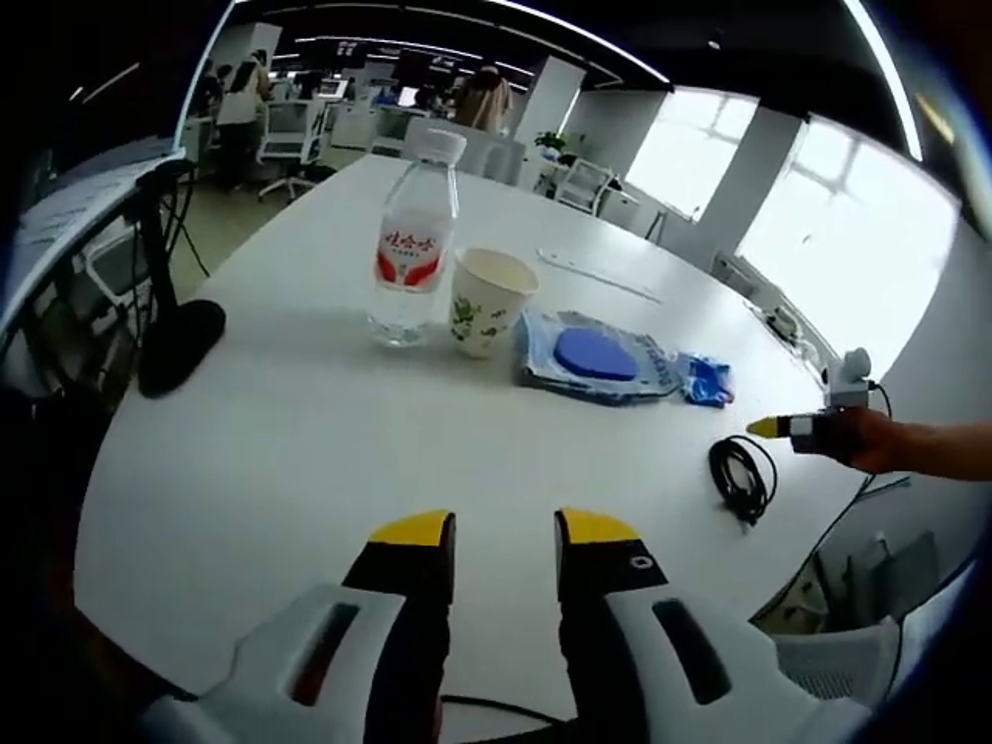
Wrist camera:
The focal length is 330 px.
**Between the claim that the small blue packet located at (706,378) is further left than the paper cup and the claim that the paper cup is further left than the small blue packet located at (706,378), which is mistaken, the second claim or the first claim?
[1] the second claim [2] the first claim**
2

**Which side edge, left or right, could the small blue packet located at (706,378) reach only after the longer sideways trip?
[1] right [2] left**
2

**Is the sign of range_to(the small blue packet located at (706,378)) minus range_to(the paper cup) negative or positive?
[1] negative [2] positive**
2

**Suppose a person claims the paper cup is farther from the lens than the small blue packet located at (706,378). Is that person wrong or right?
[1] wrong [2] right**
1

